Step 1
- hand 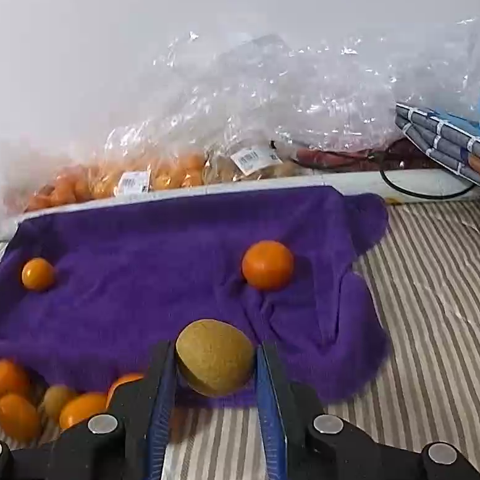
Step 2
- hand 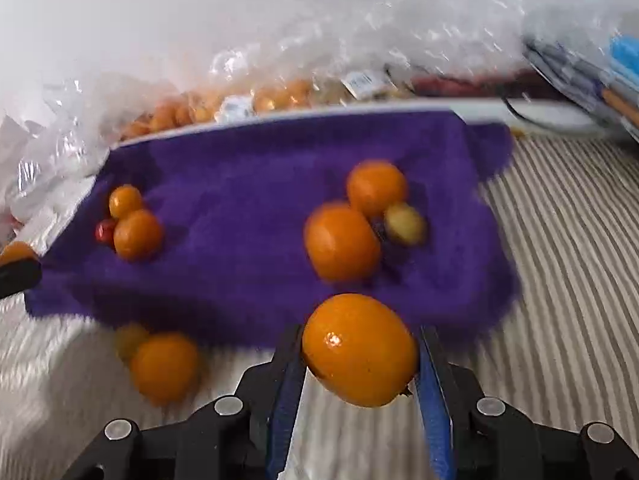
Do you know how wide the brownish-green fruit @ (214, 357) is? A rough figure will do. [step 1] 2 centimeters
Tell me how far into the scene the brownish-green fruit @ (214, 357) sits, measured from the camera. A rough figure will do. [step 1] 11 centimeters
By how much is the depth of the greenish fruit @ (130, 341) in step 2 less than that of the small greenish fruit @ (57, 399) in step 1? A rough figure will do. 5 centimeters
